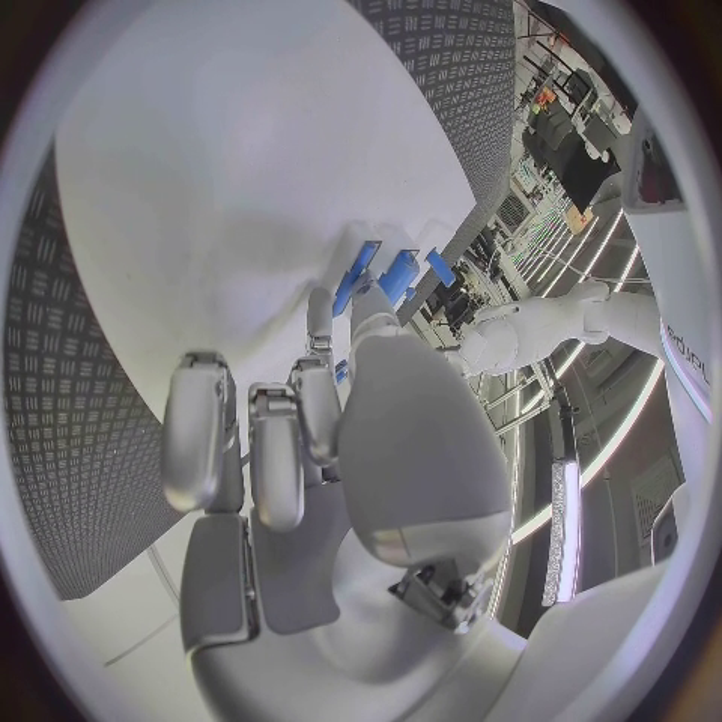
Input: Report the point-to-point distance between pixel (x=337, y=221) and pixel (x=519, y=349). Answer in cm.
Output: About 42.2 centimetres
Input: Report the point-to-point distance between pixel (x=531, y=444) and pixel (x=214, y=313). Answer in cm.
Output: About 334.4 centimetres
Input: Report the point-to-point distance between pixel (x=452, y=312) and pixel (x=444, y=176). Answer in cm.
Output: About 185.9 centimetres
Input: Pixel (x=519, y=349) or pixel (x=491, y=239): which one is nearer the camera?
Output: Pixel (x=519, y=349)
